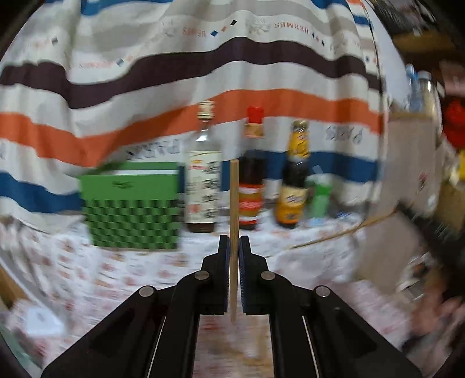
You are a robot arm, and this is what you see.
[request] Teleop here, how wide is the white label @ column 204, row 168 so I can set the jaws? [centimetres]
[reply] The white label @ column 204, row 168: about 6.4 cm.
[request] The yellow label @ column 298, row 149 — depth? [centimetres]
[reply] 35.3 cm from the camera.
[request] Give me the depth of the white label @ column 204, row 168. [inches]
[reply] It's roughly 12.5 in from the lens.
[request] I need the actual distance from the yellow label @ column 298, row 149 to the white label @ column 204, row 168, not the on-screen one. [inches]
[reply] It's about 7.9 in.
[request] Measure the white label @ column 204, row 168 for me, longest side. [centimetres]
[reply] 13.9 cm.
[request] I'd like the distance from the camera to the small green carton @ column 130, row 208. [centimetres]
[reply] It's about 25.0 cm away.
